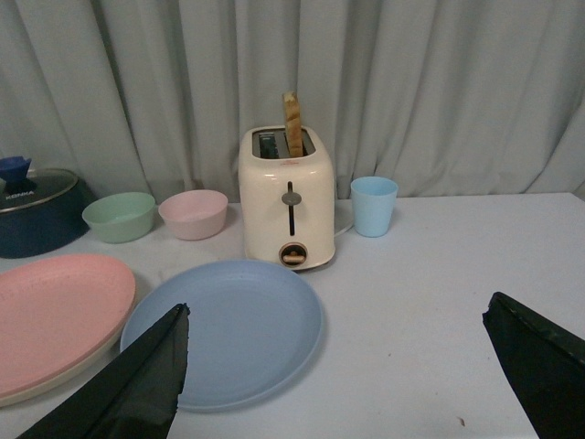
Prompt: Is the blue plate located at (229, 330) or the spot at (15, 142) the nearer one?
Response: blue plate located at (229, 330)

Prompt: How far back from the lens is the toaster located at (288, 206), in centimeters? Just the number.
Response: 47.6

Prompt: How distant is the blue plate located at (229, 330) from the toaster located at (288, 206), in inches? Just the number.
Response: 6.7

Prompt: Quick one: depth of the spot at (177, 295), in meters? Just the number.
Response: 0.481

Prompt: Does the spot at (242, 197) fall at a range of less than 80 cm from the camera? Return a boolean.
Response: true

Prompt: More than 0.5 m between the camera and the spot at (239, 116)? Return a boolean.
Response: true

